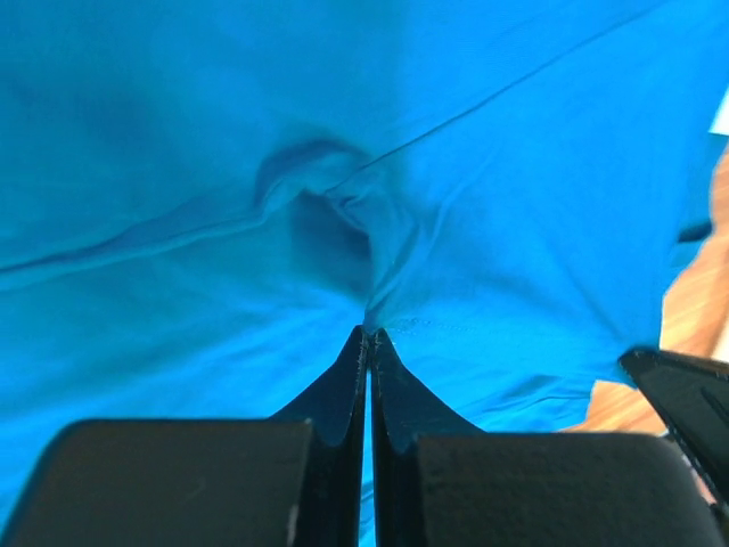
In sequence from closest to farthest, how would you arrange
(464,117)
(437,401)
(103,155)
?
(437,401), (103,155), (464,117)

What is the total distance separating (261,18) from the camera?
0.113 m

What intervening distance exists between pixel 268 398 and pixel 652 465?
0.173 m

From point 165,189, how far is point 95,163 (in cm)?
1.8

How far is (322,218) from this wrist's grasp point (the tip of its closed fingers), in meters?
0.044

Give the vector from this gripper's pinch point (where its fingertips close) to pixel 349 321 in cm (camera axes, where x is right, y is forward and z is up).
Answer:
(-0.8, 3.6, 0.2)

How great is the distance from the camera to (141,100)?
0.111m

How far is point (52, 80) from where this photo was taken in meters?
0.101

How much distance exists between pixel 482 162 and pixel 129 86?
12.2cm

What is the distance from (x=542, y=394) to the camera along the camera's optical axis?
0.297 m

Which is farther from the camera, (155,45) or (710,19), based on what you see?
(710,19)

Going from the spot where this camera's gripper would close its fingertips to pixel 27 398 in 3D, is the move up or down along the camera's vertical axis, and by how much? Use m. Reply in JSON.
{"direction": "down", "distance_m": 0.018}

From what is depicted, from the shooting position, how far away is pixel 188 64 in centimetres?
11.1

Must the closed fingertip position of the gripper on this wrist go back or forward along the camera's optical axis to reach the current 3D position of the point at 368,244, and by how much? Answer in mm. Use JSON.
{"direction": "forward", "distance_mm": 18}

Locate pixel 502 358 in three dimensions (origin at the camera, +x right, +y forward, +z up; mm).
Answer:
(73, 249, -46)

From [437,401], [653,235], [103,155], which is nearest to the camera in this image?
[437,401]

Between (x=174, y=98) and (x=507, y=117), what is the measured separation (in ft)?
0.385

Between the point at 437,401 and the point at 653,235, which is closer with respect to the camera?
the point at 437,401

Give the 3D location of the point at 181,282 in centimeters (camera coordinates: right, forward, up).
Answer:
(-6.1, 14.2, -0.2)

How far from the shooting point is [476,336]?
22.4 cm

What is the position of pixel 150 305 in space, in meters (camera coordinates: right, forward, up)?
(-0.071, 0.142, -0.009)

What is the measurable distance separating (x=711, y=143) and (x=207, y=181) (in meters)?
0.253

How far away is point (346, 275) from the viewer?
0.170 metres

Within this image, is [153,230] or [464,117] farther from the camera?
[464,117]

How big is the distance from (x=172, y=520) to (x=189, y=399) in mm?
155

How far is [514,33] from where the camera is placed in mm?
150

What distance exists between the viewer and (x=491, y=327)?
224mm
